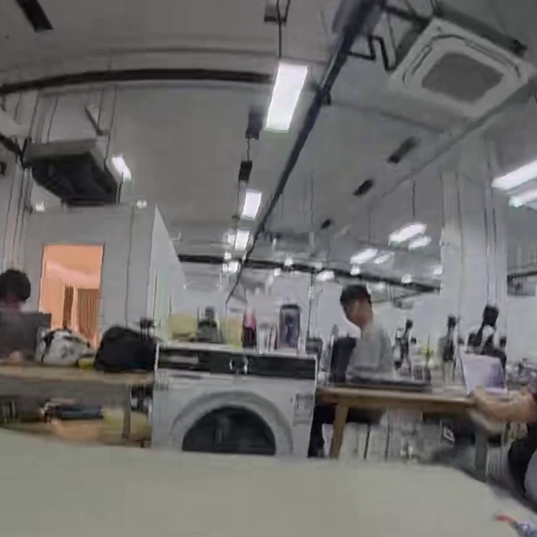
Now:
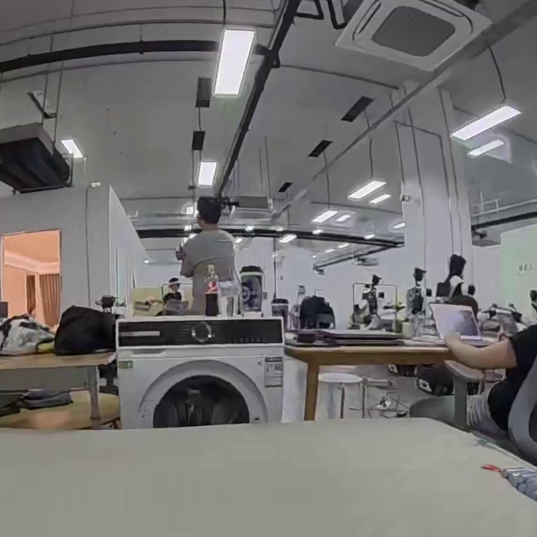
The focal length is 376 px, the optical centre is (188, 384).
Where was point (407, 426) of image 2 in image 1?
[426, 471]
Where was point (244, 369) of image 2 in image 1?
[275, 404]
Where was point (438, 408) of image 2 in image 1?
[459, 459]
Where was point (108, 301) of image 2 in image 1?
[146, 323]
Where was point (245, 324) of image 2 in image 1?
[281, 359]
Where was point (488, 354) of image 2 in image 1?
[511, 408]
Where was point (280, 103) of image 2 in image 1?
[328, 140]
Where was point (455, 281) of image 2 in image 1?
[488, 332]
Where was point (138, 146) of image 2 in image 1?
[186, 171]
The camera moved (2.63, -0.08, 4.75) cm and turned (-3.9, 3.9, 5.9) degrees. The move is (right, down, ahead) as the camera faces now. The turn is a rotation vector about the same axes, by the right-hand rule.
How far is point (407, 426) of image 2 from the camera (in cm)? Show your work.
Match in image 1: (426, 471)
Lens distortion: too large to triangulate
Depth ≈ 92.6 cm
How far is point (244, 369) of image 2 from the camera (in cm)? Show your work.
Match in image 1: (275, 404)
Lens distortion: small
Corrected for the turn = (275, 404) rotated by (3.9, -3.9, -5.9) degrees = (249, 371)
Shift in x = 249 − 244 = 5 px, too small to triangulate
Depth ≈ 129.9 cm
